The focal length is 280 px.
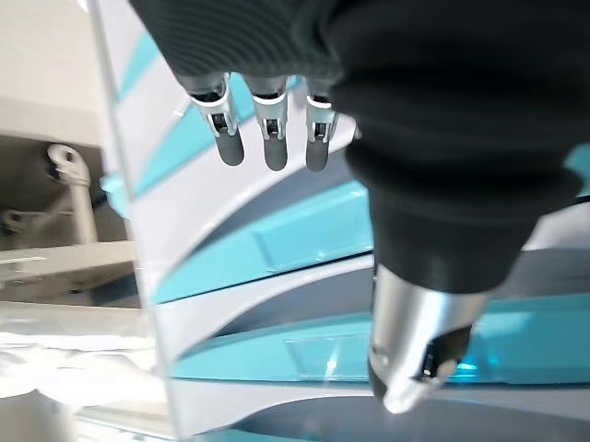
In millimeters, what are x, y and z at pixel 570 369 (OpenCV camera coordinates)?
(88, 39, 89)

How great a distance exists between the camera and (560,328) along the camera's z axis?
0.293 ft

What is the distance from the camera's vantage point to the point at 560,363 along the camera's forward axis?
9.0 centimetres

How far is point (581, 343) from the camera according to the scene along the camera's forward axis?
87 millimetres

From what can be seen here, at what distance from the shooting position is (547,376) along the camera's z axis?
0.092 metres

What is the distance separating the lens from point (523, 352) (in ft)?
0.311

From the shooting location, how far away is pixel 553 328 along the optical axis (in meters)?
0.090

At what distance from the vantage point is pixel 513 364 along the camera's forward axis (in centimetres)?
9.6

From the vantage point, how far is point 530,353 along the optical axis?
94 mm

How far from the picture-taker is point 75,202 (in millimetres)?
1043
